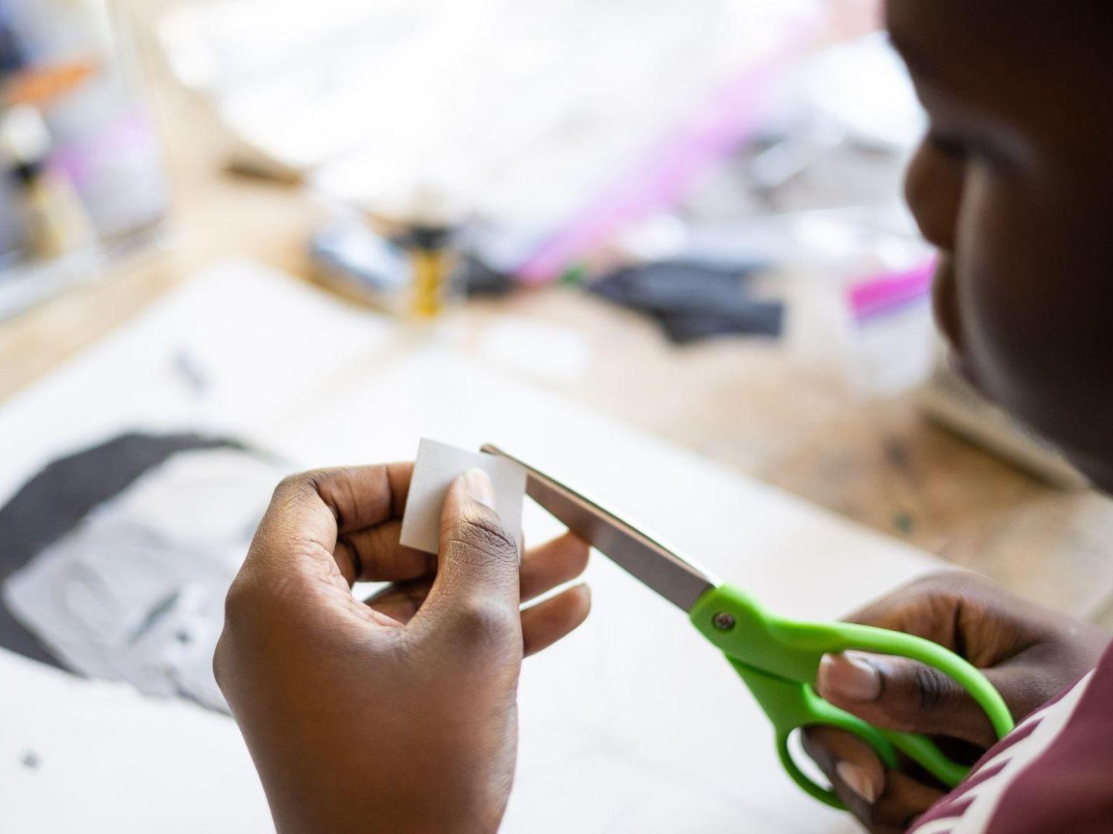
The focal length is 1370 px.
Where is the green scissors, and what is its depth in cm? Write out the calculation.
Position in the image: (772, 642)
Edges: (482, 449), (966, 766)
Size in pixels = √((966 − 482)² + (766 − 449)²) = 579 px
Physical size ≈ 20.5 cm
Distance from the camera = focal length × physical size / size in pixels = 1370 × 20.5 / 579 = 48.5 cm
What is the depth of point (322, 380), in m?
0.708
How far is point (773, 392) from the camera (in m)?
0.725
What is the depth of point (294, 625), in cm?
41.9
